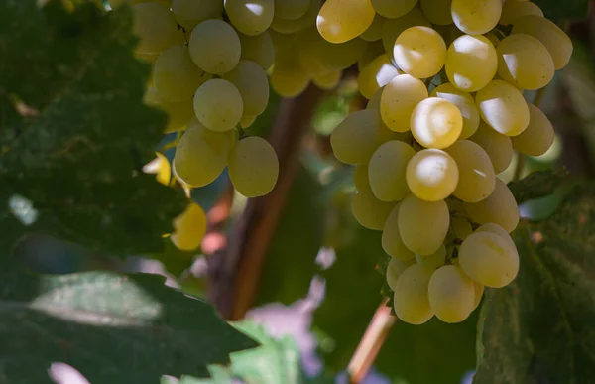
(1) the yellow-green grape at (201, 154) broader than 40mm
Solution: no
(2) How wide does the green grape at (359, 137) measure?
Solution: 19mm
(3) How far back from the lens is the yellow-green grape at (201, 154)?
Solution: 333mm
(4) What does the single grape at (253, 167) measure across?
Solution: 17mm
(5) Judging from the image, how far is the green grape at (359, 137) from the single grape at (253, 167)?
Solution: 37mm
